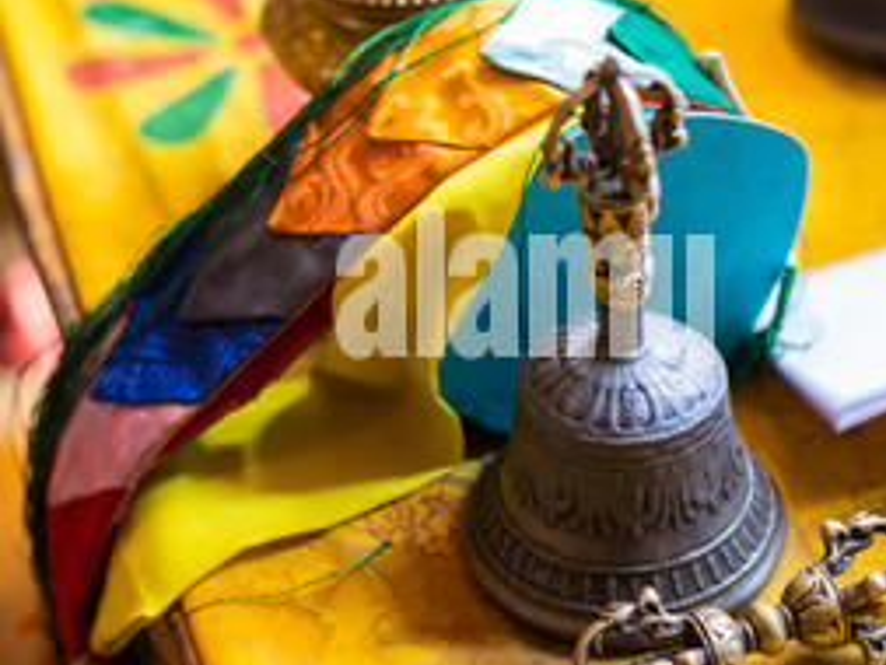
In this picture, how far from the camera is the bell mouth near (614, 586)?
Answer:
Close to 778 mm.
